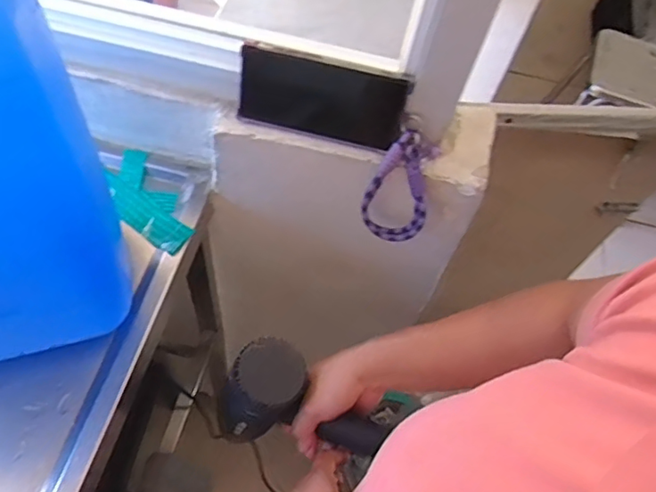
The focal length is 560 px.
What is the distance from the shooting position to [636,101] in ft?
5.321

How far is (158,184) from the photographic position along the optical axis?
68.5cm

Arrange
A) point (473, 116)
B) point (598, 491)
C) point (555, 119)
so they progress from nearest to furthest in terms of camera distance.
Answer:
point (598, 491)
point (473, 116)
point (555, 119)

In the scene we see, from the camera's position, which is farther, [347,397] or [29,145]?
[347,397]

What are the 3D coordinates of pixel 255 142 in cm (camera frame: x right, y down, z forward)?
(-7.7, -10.9, 58.7)

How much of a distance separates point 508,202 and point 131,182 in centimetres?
62.0

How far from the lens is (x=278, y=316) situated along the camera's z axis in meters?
0.902

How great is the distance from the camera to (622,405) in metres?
0.241

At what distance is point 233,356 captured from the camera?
1.124m

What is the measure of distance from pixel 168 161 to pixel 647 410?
589mm

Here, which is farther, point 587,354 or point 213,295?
point 213,295

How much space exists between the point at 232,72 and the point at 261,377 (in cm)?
30.7

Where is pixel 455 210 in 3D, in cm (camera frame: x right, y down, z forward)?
(13.6, -3.8, 61.6)

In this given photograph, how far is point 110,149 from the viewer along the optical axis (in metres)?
0.702

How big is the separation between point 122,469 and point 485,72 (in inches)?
49.36

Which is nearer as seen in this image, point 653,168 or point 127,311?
point 127,311

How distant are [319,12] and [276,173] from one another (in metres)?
0.351

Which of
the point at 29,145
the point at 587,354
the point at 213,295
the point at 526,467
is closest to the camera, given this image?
the point at 526,467

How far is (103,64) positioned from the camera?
59.1cm

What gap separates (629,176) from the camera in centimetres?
91.9

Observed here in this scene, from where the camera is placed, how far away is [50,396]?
538 mm

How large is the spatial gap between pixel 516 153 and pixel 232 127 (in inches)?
18.54

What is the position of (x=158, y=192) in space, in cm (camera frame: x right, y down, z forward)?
(-20.8, -6.5, 67.9)
